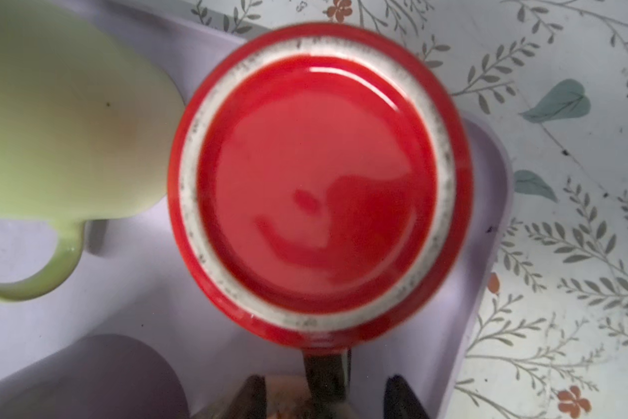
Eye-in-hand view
To be in the horizontal centre of the wrist-camera image, the tray at (x=131, y=291) would need to be nudged to the right.
Taking the red mug as reference, the tray at (x=131, y=291) appears on the left side in the photo.
Sliding the red mug over to the tray at (x=131, y=291) would move it in the image in this vertical direction: down.
the depth move for the tray at (x=131, y=291) to reach the red mug, relative to the camera, is closer
